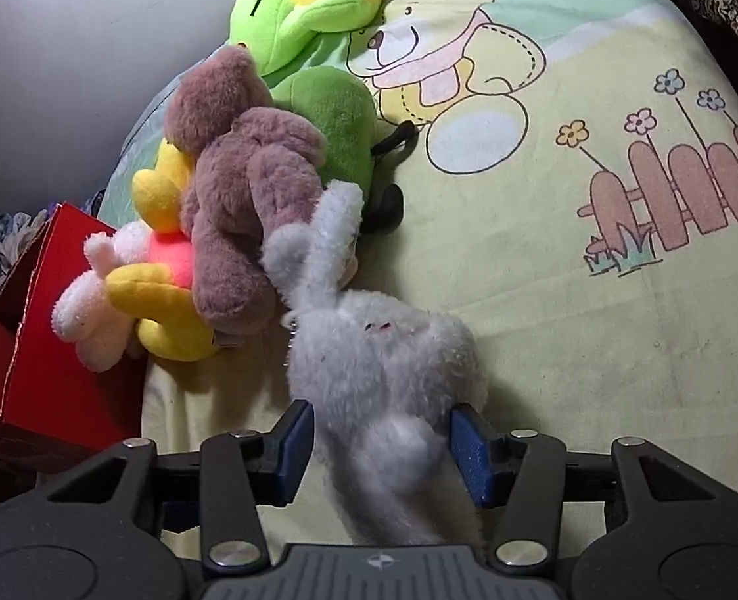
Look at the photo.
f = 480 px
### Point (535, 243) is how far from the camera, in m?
It's about 0.219 metres away.

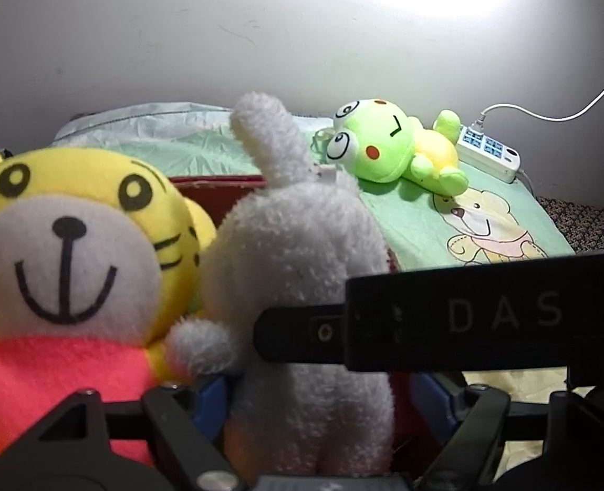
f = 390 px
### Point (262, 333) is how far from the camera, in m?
It's about 0.127 metres away.

